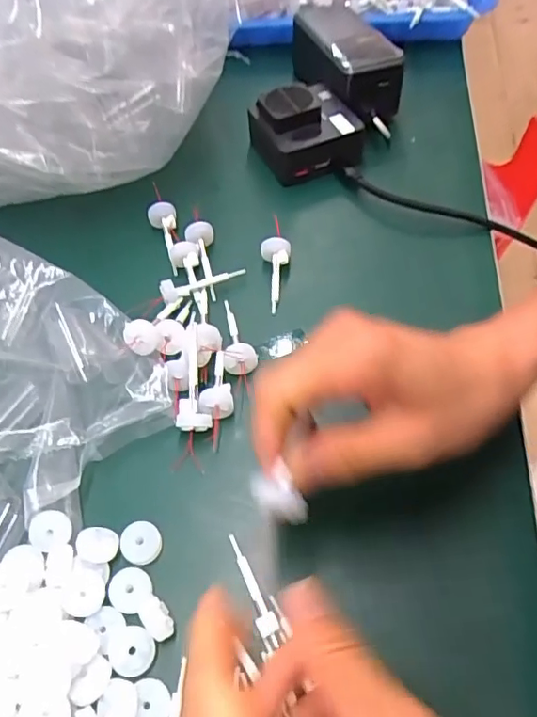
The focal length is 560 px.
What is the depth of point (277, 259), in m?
0.381
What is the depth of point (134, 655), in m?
0.256
